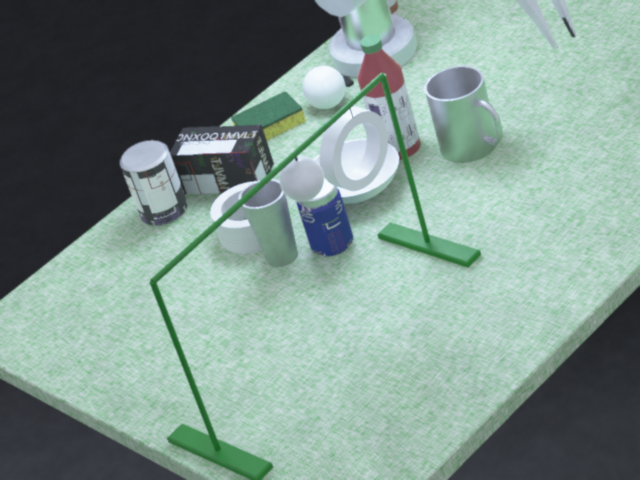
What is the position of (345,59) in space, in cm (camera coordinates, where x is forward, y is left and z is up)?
(296.7, -4.0, 28.6)

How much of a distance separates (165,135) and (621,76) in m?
1.906

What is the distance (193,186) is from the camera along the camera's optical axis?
2.827 metres

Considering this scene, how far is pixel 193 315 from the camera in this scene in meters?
2.605

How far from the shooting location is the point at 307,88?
9.508ft

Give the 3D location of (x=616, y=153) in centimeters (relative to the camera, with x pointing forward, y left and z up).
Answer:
(265.8, -42.1, 12.3)

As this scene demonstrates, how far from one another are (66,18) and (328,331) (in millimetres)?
2793

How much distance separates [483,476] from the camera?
3370 mm

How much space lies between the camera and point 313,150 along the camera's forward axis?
2.851 meters

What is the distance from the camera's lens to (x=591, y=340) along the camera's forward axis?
358.1cm

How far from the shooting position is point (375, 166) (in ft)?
8.062

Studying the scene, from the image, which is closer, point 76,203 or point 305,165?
point 305,165

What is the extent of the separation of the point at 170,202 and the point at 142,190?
0.156 ft

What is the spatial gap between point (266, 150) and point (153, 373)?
0.454 meters

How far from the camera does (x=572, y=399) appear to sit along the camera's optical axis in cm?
346.8

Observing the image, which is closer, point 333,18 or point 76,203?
point 76,203

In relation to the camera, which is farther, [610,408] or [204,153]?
[610,408]
